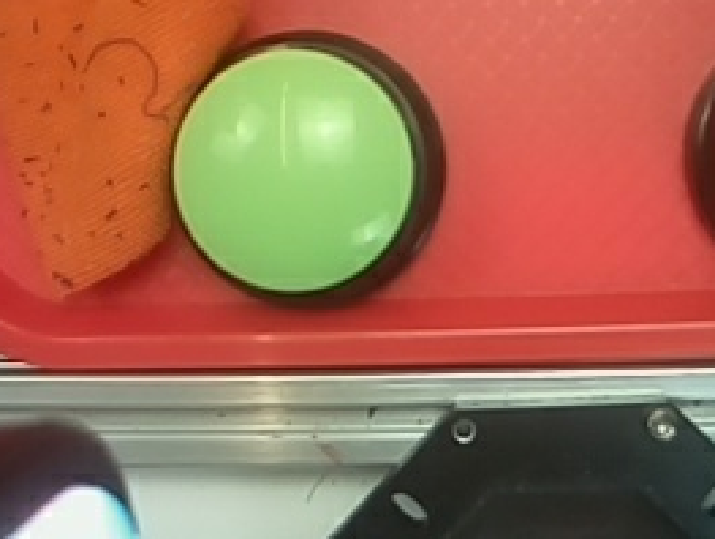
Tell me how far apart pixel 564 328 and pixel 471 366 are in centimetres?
3.2

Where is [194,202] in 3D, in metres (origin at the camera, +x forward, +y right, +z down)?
(0.273, -0.049, -0.020)

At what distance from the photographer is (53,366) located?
0.304 meters

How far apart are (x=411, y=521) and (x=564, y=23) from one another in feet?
0.538

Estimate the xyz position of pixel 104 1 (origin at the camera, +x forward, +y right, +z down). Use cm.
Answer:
(27.7, -7.8, -8.1)

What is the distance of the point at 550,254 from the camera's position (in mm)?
288

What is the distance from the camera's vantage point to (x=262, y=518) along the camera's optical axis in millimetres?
306

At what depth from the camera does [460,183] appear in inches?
11.38

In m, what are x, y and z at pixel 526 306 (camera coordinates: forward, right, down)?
(0.288, 0.053, 0.012)

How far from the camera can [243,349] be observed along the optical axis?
0.962 ft

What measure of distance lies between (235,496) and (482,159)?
0.135 metres

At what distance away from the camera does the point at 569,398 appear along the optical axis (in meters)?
0.280

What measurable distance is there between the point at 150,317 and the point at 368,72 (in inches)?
4.21

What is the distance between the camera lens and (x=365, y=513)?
28.9 cm

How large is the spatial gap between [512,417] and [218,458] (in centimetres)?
9.6

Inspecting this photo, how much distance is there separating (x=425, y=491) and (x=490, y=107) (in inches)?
4.79

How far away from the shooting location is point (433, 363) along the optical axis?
0.289 metres

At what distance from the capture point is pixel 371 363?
29.1cm
